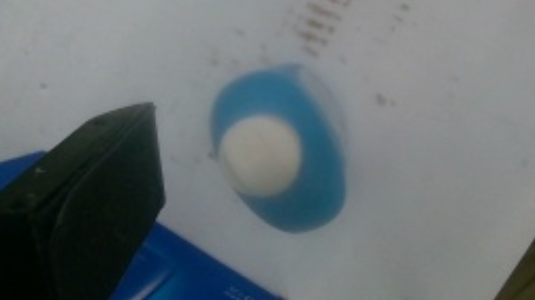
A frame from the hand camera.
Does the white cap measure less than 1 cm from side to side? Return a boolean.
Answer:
False
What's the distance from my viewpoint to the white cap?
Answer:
18.1 cm.
